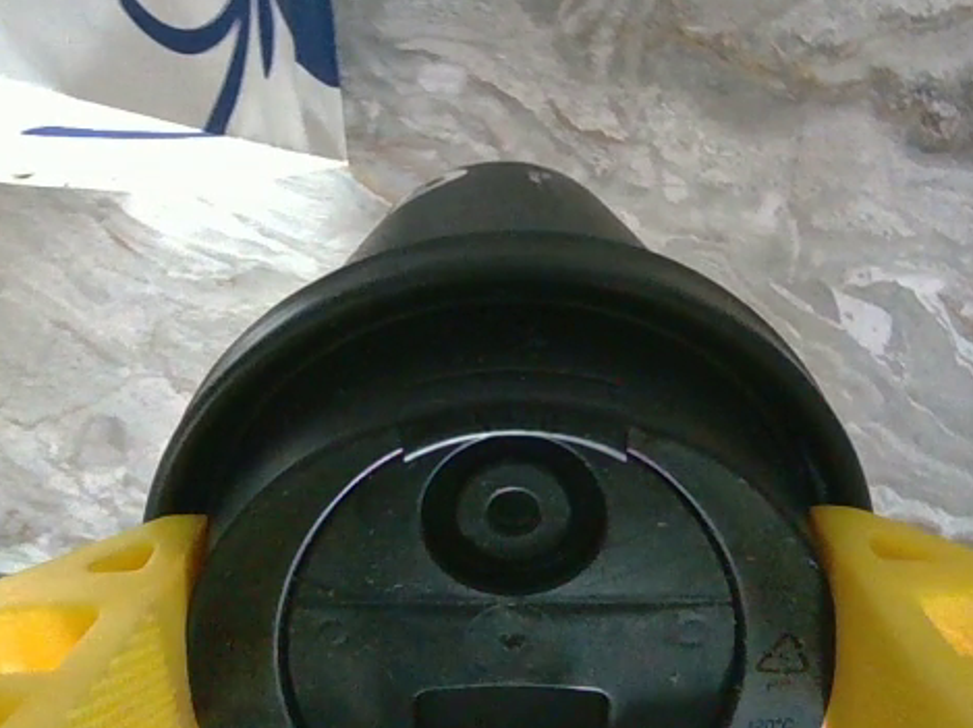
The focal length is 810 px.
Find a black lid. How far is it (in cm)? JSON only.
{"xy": [513, 567], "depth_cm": 8.3}
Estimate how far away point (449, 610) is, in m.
0.08
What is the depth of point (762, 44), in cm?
38.3
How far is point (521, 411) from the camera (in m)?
0.07
